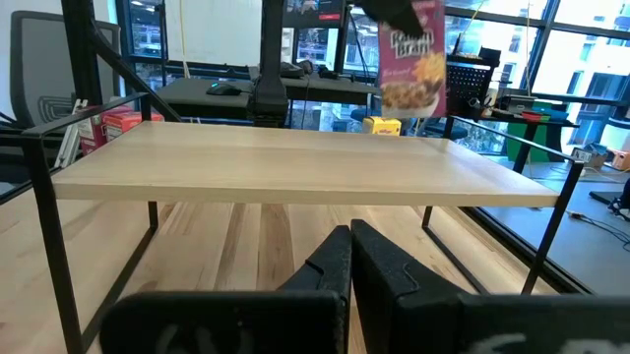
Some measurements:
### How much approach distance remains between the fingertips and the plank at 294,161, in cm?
Looks like 18.6 cm.

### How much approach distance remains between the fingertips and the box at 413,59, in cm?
Looks like 26.9 cm.

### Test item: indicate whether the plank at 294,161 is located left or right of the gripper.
That's left.

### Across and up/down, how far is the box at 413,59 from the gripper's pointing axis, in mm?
Shift 89 mm to the right and 55 mm up.

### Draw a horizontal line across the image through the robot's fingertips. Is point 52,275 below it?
Yes.

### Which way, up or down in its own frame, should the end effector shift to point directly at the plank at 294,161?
The gripper should go down.

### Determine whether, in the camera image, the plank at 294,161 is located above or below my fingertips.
The plank at 294,161 appears above the fingertips in the camera image.

